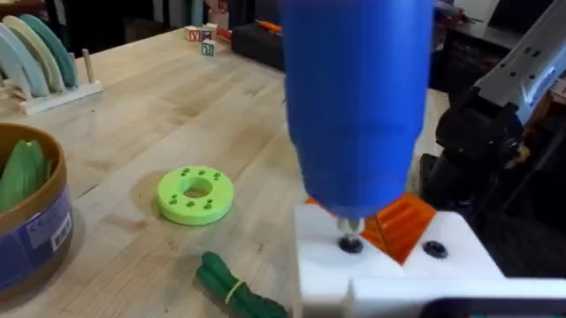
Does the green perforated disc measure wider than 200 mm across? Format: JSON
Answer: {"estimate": false}
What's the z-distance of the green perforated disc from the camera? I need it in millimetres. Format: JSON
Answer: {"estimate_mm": 406}
